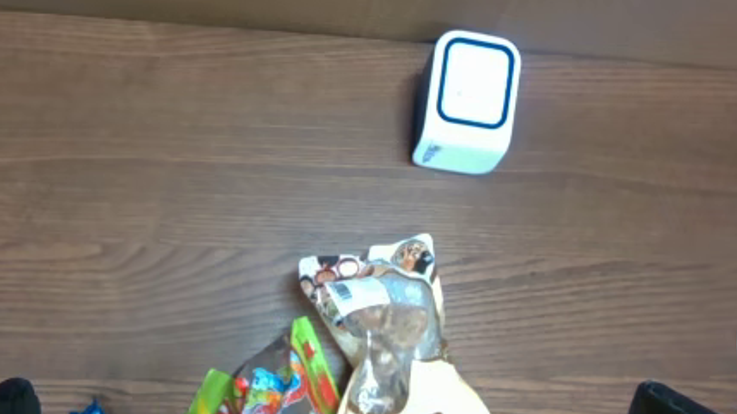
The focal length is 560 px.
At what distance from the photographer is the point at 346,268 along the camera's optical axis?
1.668 ft

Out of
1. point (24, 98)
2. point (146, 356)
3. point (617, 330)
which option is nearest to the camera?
point (146, 356)

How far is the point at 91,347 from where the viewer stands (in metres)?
0.475

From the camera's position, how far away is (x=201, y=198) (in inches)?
21.35

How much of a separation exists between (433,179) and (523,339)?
18.6 cm

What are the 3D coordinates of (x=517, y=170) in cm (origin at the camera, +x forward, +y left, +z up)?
(62.8, -16.3, 4.0)

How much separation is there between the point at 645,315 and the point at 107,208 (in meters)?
0.557

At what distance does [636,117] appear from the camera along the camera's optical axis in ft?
2.258

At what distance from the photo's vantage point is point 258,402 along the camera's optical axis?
436 millimetres

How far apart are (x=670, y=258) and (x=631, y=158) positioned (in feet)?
0.395

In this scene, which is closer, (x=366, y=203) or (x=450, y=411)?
(x=450, y=411)

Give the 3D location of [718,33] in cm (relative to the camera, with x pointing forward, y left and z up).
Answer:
(67.6, -40.5, 20.2)

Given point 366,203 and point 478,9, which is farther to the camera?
point 478,9

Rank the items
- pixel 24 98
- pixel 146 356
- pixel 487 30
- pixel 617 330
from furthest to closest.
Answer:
pixel 487 30, pixel 617 330, pixel 24 98, pixel 146 356

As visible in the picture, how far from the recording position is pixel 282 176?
1.863 ft

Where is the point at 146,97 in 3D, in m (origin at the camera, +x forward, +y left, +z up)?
(0.565, 0.231, 0.114)

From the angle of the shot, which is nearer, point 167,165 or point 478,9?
point 167,165

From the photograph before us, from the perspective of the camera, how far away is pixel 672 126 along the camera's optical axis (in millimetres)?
694

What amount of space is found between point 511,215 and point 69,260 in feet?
1.457

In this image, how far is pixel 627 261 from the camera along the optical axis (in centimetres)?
61.9

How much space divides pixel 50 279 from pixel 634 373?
1.882 ft

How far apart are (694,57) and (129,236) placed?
2.281ft

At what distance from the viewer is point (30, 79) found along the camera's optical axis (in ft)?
1.787
